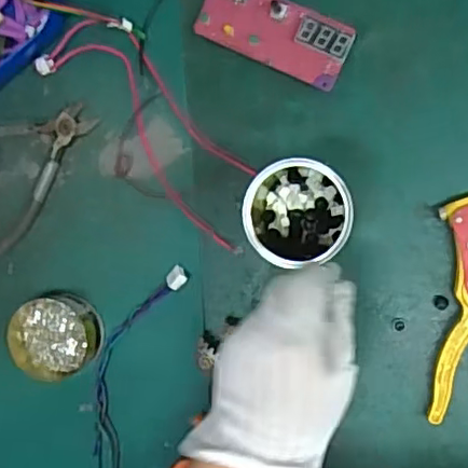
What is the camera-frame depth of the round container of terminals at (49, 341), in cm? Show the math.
Edge pixels: (5, 335), (103, 335)
Real size parallel to the image plane ≈ 7.8 cm
Size in pixels = 103 - 5 = 98 px
Focal length ≈ 650 px
Distance = focal length · real size / size in pixels = 650 · 7.8 / 98 = 51.7 cm
